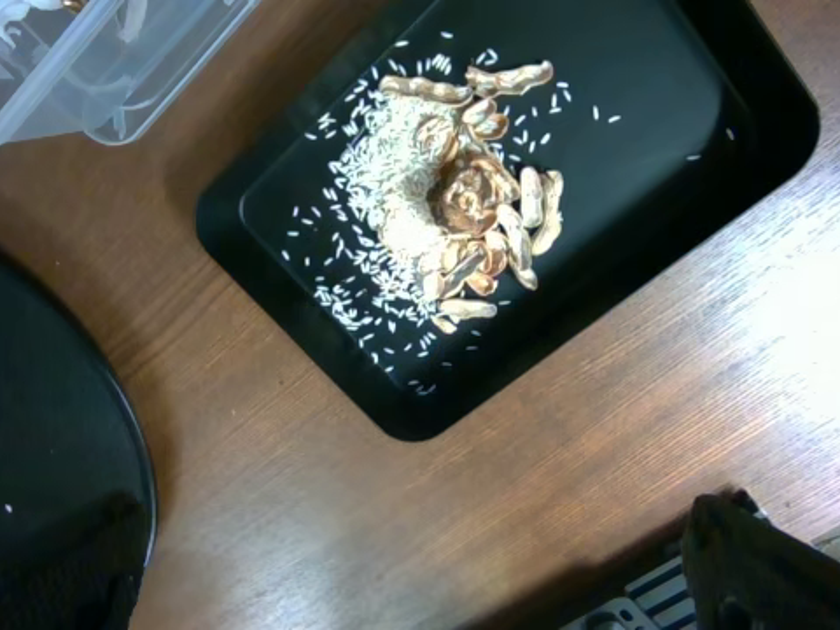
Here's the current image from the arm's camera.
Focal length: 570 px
> Do I correct left or right to get aligned with the shallow black tray at (667, 62)?
Right
> Determine if the end effector, advanced 11 cm along its pointing direction, would still be short of the shallow black tray at (667, 62).
Yes
